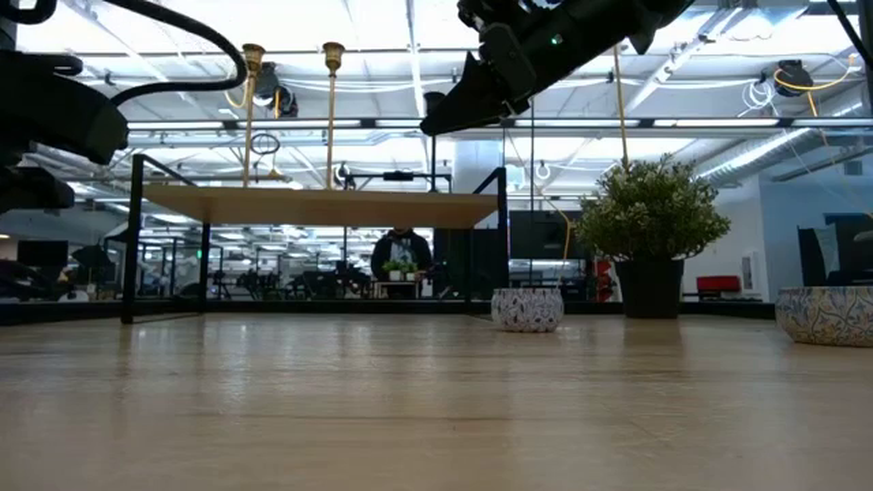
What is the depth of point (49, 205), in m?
0.326
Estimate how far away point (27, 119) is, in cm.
23.5
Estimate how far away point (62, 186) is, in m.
0.311
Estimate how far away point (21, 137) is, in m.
0.269
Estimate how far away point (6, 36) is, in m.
0.259
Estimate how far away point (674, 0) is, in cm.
38.2
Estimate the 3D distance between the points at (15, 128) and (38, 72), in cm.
4.4
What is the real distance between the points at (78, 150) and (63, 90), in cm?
4.2
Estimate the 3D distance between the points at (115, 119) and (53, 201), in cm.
8.9
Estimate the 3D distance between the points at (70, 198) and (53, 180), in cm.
2.3
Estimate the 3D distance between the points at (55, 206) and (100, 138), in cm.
10.9
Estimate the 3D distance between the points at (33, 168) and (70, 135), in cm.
9.3
